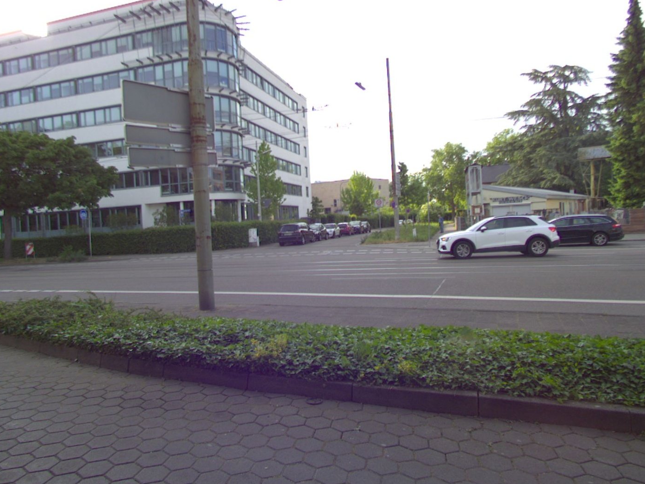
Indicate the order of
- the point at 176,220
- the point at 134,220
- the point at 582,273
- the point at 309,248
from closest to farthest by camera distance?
the point at 582,273
the point at 309,248
the point at 176,220
the point at 134,220

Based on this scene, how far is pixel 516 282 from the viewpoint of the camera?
38.6 ft

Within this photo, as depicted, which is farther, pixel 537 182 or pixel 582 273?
pixel 537 182

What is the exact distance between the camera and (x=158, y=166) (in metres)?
8.78

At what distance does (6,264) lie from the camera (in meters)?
31.1

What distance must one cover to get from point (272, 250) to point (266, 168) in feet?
40.5

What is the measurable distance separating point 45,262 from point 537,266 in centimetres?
2981

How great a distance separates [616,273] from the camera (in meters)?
12.2

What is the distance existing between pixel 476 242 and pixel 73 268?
20809mm

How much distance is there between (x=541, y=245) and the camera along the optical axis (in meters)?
17.6

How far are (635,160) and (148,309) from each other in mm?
43869

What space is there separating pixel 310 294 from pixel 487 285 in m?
4.29

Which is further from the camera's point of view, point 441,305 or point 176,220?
point 176,220

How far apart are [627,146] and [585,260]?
102ft

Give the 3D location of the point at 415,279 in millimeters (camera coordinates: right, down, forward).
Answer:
(2573, 1001, 13147)

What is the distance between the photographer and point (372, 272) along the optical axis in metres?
15.4

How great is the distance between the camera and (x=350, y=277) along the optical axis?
14367 millimetres

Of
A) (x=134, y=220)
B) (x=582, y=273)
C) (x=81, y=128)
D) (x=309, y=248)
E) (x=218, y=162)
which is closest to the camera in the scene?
(x=218, y=162)

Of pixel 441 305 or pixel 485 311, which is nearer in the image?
pixel 485 311

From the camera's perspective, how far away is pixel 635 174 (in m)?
39.8

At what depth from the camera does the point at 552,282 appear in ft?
37.3

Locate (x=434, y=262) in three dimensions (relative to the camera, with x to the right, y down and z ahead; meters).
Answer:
(4.13, 0.74, 17.39)

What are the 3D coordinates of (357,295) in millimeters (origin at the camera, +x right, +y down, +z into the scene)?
(813, 1222, 11016)
